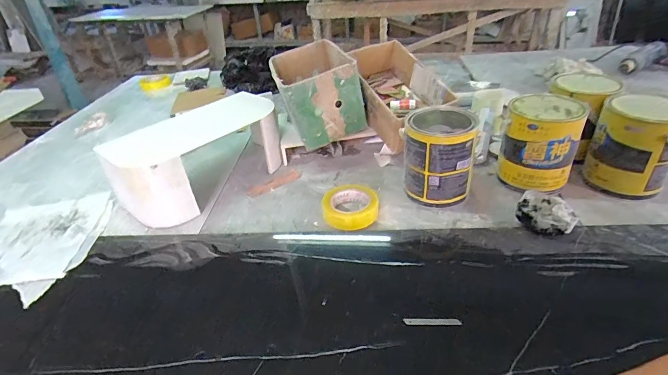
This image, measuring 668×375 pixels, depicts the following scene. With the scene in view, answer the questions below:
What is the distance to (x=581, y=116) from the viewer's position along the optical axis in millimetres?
725

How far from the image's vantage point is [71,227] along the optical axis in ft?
2.603

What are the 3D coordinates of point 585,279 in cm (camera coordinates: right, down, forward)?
(40.1, 14.7, 59.8)

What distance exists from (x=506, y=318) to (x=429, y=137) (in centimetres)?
32.9

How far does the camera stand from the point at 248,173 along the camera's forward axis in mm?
936

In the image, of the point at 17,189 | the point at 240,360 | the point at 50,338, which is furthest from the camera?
the point at 17,189

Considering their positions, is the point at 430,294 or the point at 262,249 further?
the point at 262,249

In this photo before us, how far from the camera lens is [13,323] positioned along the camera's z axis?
0.610 m

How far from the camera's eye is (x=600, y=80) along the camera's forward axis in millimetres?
849

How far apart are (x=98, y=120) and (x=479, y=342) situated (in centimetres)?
129.8

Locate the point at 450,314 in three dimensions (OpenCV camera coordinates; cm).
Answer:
(17.4, 19.0, 56.0)

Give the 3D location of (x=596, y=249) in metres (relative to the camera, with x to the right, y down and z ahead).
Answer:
(0.447, 0.106, 0.637)

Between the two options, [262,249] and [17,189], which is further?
[17,189]

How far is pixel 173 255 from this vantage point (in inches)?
27.98

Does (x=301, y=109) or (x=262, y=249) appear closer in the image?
(x=262, y=249)

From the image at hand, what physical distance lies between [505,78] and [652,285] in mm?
981

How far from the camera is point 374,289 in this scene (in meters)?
0.605

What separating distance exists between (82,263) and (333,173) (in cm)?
55.2

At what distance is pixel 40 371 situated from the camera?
53.3cm

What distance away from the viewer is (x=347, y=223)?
29.22 inches

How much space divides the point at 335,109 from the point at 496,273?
477mm

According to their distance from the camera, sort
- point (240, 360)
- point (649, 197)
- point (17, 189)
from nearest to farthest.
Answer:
point (240, 360)
point (649, 197)
point (17, 189)

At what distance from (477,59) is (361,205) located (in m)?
1.225
